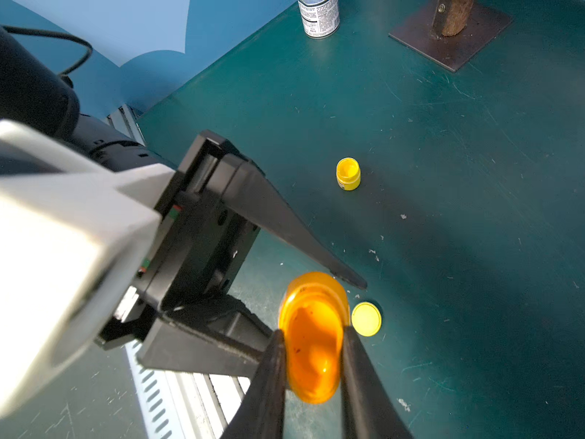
more remote of the point at column 326, row 97 and the small open yellow jar @ column 348, row 174:
The point at column 326, row 97
sensor-to-point at column 178, row 302 distance:
0.121 m
sensor-to-point at column 441, row 367 distance:
0.257 m
closest between the point at column 234, row 204 and the point at column 445, row 292:
The point at column 234, row 204
the point at column 377, row 299 camera depth:
0.295 m
distance camera to the point at column 310, row 285:
0.098 m
